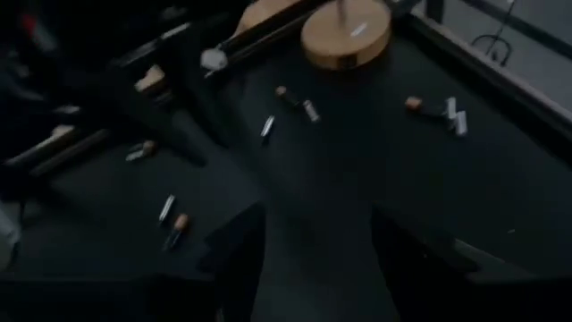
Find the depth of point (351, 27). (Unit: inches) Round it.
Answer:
Approximately 18in.
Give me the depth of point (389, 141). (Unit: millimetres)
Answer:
Somewhere near 374mm.
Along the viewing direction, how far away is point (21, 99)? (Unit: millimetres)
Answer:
139mm or so.
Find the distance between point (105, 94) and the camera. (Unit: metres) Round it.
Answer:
Approximately 0.15m.
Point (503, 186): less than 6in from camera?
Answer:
no
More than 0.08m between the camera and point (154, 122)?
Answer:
yes
